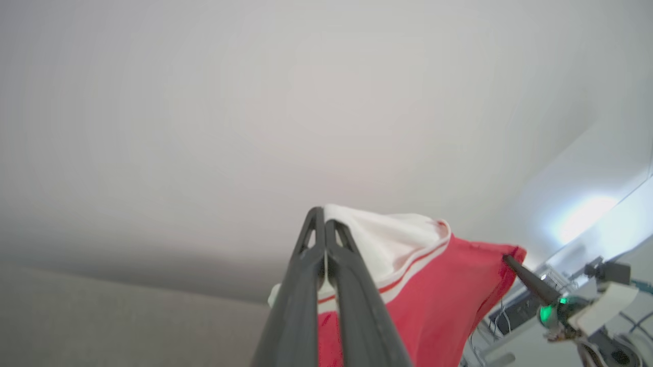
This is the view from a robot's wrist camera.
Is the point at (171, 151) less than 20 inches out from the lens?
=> yes
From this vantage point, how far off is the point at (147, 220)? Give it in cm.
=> 33.7 centimetres
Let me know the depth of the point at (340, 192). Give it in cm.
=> 41.2 centimetres
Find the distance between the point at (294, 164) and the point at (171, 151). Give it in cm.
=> 15.0 centimetres
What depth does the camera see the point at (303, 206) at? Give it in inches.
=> 15.9 inches
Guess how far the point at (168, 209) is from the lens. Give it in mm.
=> 336 millimetres
